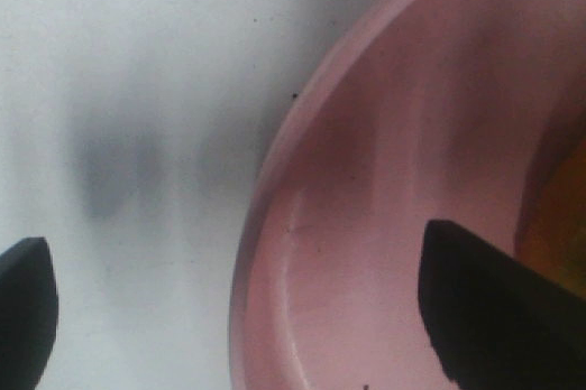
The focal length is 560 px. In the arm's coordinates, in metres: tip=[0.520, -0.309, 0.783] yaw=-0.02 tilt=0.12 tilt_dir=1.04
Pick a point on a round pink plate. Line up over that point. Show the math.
Round pink plate: at (263, 179)
Spot straight below the gripper: (222, 237)
Gap right in the image ~ 0.010 m
Gap up in the image ~ 0.014 m
Image right, in the arm's axes = (cos(yaw), sin(yaw)) = (cos(-0.02), sin(-0.02)) = (1.000, -0.020)
Image up, in the arm's axes = (-sin(yaw), cos(yaw)) = (0.020, 1.000)
Move = gap right * image right + gap up * image up = 0.010 * (1.000, -0.020) + 0.014 * (0.020, 1.000) = (0.010, 0.014) m
Goal = tip + move = (0.520, -0.309) + (0.010, 0.014) = (0.530, -0.295) m
Length of the move = sqrt(0.010**2 + 0.014**2) = 0.017 m
Lined up to begin with (within 0.02 m)? 0.017 < 0.02, so yes
